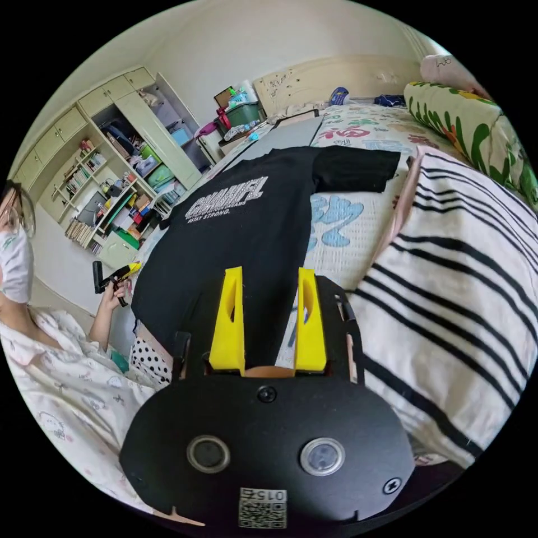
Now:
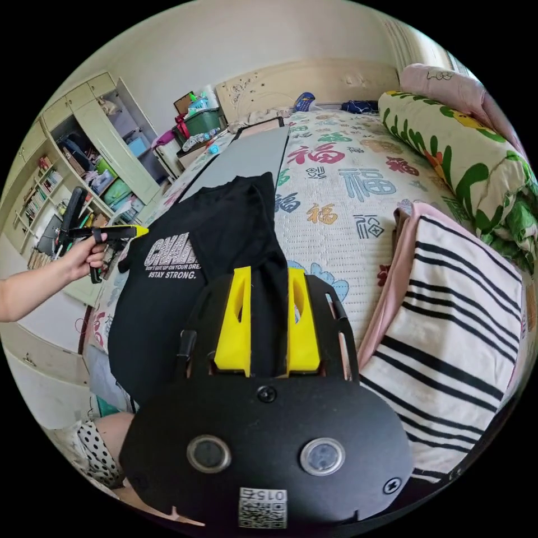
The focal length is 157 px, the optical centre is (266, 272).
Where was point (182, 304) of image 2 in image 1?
[213, 232]
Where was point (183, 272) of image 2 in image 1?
[219, 211]
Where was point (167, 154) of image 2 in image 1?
[209, 144]
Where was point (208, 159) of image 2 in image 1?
[247, 144]
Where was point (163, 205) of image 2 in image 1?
[205, 179]
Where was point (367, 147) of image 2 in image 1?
[392, 128]
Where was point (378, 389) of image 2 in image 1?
[400, 283]
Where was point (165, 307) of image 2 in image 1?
[197, 239]
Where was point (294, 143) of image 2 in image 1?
[326, 127]
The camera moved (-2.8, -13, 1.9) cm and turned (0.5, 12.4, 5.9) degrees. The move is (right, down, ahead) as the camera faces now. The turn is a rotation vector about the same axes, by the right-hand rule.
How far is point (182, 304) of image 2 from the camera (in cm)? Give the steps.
Match in image 1: (213, 232)
Lens distortion: too large to triangulate
Depth ≈ 28.1 cm
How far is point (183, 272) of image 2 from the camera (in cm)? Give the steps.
Match in image 1: (219, 211)
Lens distortion: too large to triangulate
Depth ≈ 32.0 cm
